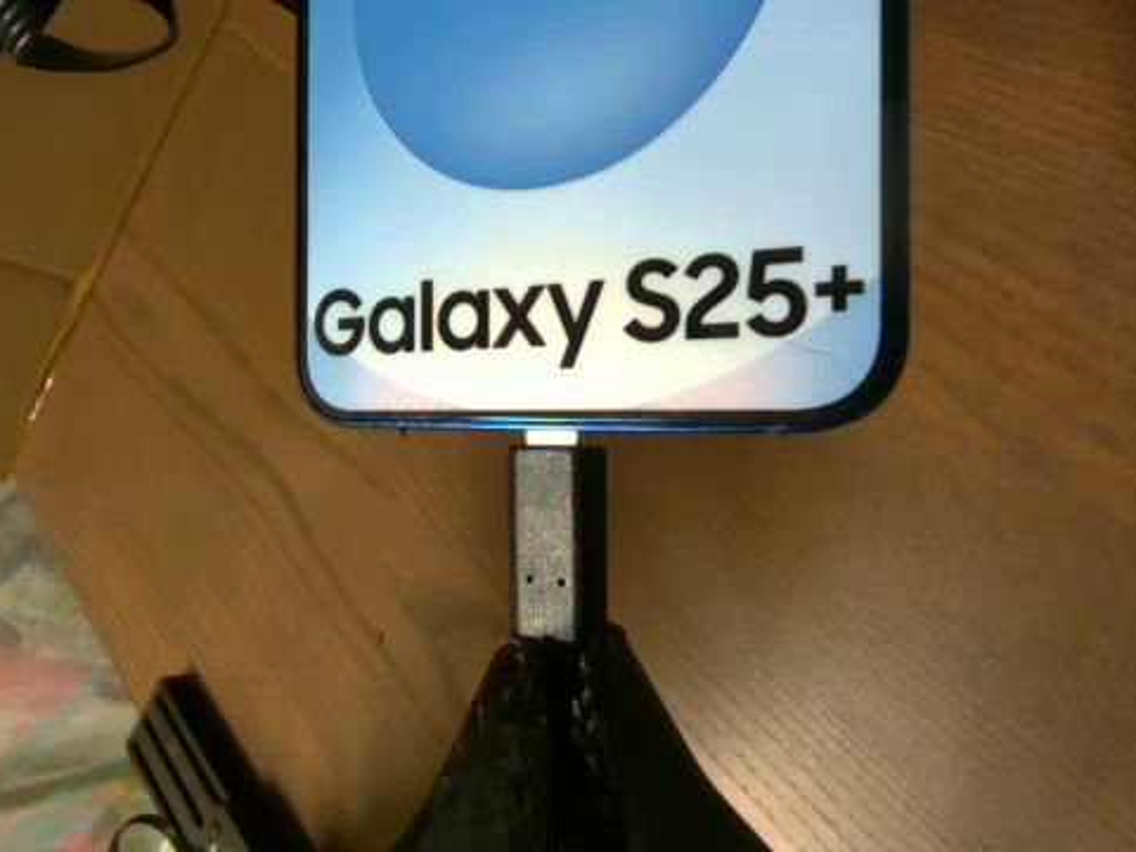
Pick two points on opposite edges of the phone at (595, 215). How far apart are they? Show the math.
Physical span: about 7.3 cm
Edge pixels: (299, 215), (905, 215)
Span in the image = 905 - 299 = 606 px
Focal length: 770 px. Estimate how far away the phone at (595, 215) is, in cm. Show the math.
Distance = focal length * physical span / span in the image = 770 * 7.3 / 606 = 9.3 cm
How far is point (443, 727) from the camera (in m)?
0.396
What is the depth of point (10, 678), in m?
0.857
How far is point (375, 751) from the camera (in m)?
0.419
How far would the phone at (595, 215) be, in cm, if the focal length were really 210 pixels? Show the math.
Distance = focal length * physical span / span in the image = 210 * 7.3 / 606 = 2.5 cm
